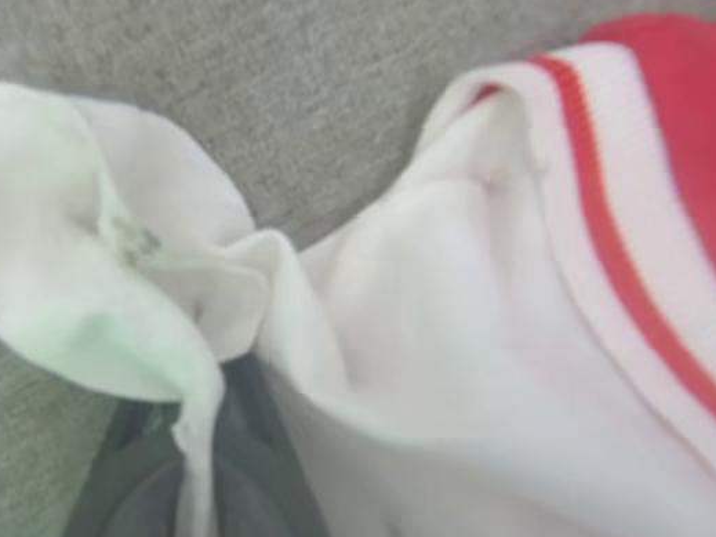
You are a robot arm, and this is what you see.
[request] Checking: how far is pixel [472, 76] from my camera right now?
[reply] 9.9 cm
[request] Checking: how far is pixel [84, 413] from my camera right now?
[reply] 8.5 cm
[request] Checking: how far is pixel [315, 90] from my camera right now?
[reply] 9.4 cm
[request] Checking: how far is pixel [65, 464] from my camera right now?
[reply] 8.5 cm
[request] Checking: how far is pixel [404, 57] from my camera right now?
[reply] 9.8 cm
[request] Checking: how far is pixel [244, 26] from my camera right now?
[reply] 9.2 cm
